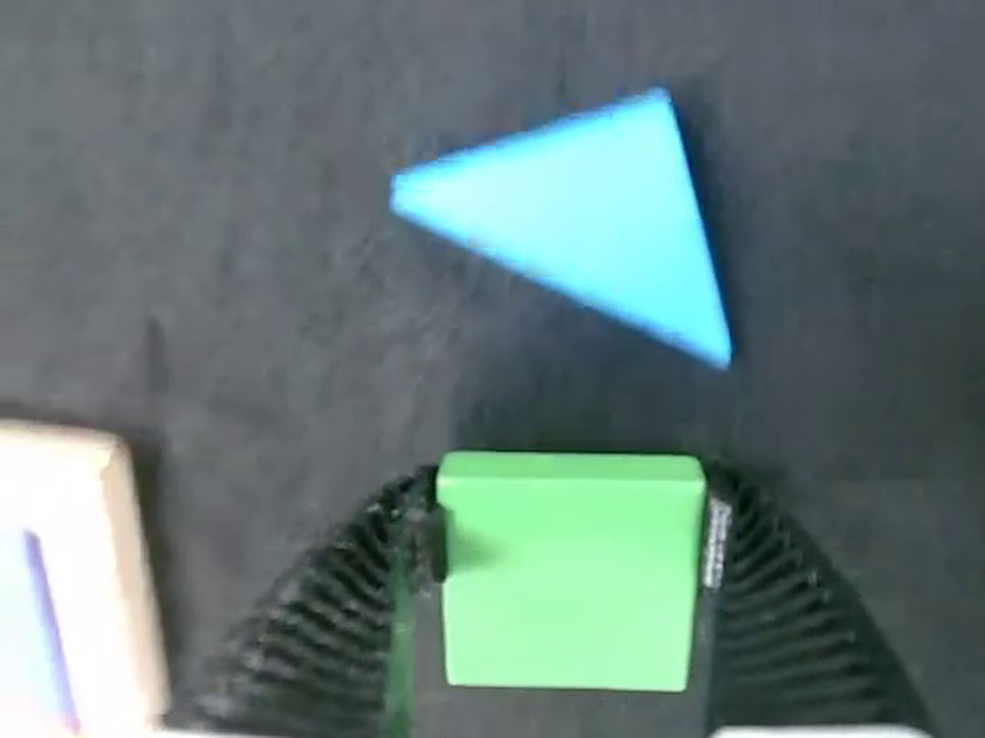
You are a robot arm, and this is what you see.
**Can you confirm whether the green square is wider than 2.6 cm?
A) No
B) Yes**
B)

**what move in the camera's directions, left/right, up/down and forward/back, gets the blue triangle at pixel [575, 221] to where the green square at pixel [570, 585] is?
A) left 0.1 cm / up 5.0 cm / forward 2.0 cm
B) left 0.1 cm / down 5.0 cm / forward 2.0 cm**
B)

